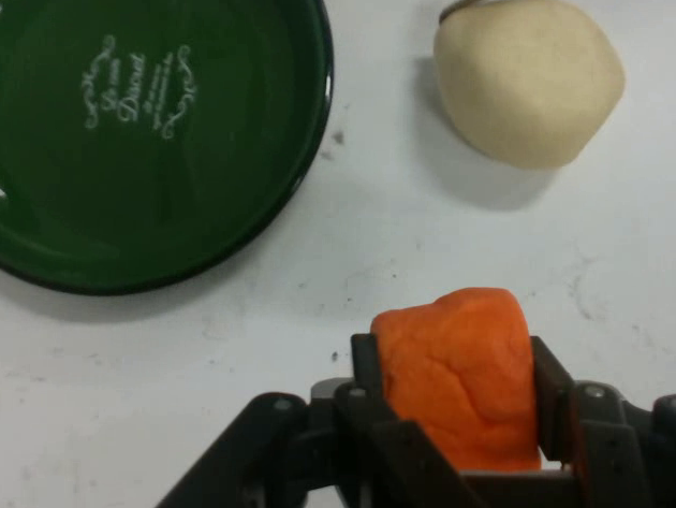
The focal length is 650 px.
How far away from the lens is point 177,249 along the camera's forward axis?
33.0 cm

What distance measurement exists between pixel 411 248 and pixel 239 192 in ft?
0.31

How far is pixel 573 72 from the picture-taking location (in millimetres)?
279

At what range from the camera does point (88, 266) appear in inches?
12.91

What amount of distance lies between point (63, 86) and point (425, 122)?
0.656 ft

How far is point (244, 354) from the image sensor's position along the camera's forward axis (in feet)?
1.09

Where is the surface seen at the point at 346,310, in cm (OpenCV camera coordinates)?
(0.4, 2.9, 33.2)

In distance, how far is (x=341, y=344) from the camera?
330mm

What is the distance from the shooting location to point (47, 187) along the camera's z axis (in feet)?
1.16

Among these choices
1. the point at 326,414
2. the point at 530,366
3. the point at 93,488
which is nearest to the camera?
the point at 326,414

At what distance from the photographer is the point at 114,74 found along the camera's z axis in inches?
14.23

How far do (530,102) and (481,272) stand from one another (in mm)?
90

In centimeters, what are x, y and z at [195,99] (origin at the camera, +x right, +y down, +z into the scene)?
(-7.7, -8.4, 35.3)

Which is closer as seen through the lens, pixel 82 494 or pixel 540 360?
pixel 540 360

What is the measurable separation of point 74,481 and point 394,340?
0.780ft

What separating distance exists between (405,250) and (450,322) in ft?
0.55

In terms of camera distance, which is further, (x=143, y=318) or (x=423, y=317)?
(x=143, y=318)

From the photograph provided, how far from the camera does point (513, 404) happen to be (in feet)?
0.52

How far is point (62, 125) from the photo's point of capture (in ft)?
1.18

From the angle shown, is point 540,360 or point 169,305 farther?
point 169,305

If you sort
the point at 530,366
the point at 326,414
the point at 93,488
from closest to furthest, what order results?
1. the point at 326,414
2. the point at 530,366
3. the point at 93,488

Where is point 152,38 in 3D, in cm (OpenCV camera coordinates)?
(-10.2, -12.0, 36.2)

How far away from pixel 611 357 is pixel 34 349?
29.2cm
